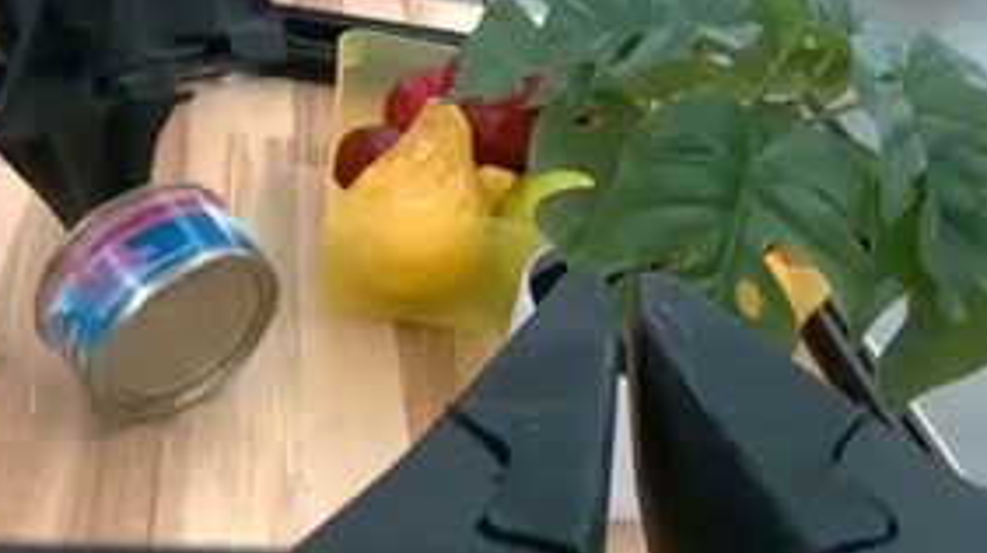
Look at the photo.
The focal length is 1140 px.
Input: Jaw opening for the small tin can near (x=155, y=292)?
Output: ~0.077 m
Input: Could you estimate how far the small tin can near (x=155, y=292) is from the camera?
Output: ~0.407 m
Input: Teleop here, how wide is the yellow fruit near (x=407, y=225) so I can set the jaws?
Output: ~0.075 m
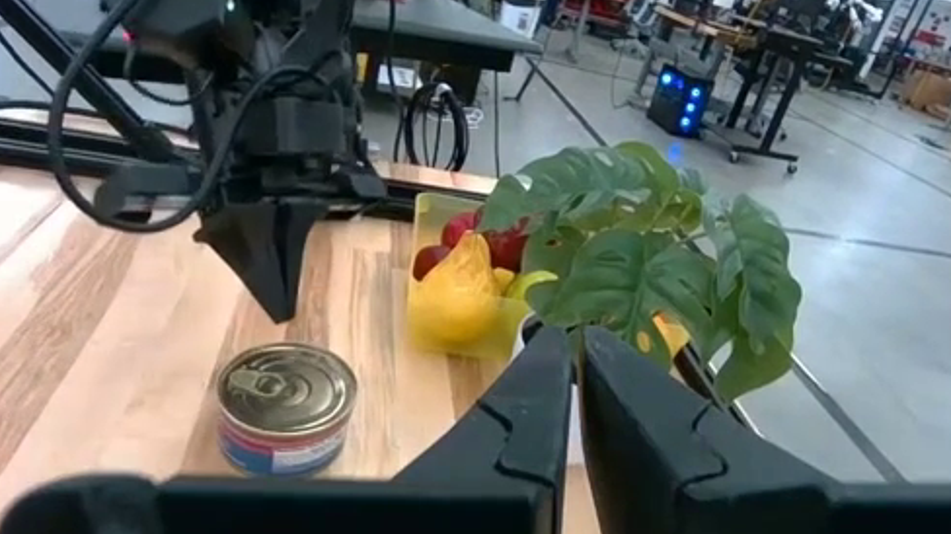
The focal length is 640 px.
Input: Could you estimate how far the yellow fruit near (x=455, y=301) is from the camera?
Output: ~0.520 m
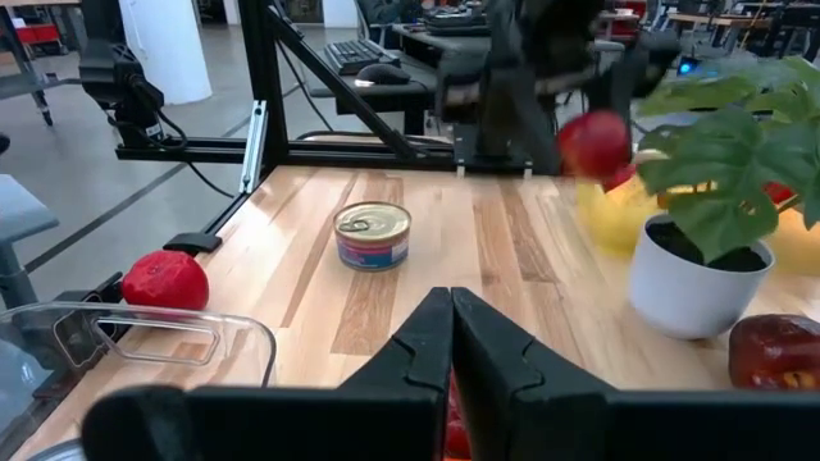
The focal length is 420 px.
Input: Could you estimate how far the apple near (x=593, y=136) is from the camera?
Output: ~0.271 m
